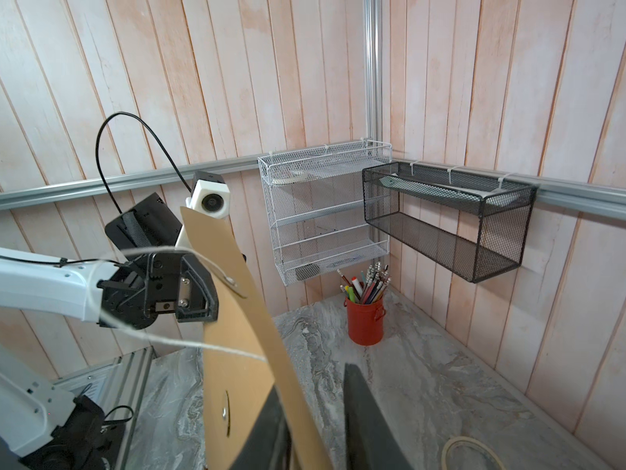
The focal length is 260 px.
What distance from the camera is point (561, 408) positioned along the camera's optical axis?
46.8cm

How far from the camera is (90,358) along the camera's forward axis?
2.338 feet

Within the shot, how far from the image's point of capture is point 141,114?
1.975 feet

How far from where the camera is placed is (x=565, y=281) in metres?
0.423

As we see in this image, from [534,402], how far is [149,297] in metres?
0.700

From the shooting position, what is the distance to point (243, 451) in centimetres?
6.2

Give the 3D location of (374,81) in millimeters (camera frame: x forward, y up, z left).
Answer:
(734, 406, -174)

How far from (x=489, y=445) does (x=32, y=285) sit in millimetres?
681

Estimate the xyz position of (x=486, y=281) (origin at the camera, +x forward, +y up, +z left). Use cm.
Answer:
(55.7, -9.3, -37.7)

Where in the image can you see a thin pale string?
(189, 346)

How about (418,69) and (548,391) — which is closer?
(548,391)

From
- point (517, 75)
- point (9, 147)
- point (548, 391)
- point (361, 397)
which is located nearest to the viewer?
point (361, 397)

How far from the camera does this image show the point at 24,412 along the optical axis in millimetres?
364

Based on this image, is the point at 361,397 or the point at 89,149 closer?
the point at 361,397

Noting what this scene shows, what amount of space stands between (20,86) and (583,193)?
0.982 metres

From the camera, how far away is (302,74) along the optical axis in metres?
0.692

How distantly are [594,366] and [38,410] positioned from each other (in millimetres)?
832

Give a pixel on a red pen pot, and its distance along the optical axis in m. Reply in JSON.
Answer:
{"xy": [365, 322], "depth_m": 0.637}

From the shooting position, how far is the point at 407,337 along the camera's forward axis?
66.0 centimetres
